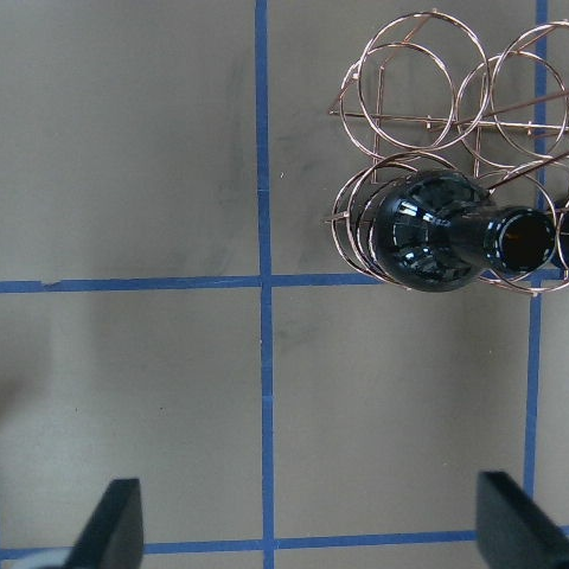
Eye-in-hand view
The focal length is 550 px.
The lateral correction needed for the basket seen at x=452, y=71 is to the right.
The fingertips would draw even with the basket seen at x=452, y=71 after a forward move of 0.322 m.
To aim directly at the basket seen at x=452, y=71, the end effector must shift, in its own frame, up.
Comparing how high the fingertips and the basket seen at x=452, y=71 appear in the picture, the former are lower.
